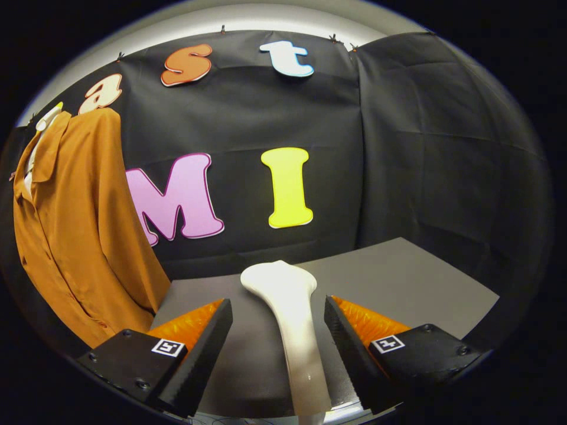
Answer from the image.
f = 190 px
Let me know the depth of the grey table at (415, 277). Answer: 0.27 m
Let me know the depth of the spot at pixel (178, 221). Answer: 0.59 m
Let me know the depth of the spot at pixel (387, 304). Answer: 0.23 m
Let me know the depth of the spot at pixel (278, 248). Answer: 0.75 m
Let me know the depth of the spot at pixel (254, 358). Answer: 0.16 m
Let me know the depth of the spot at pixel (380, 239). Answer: 0.80 m
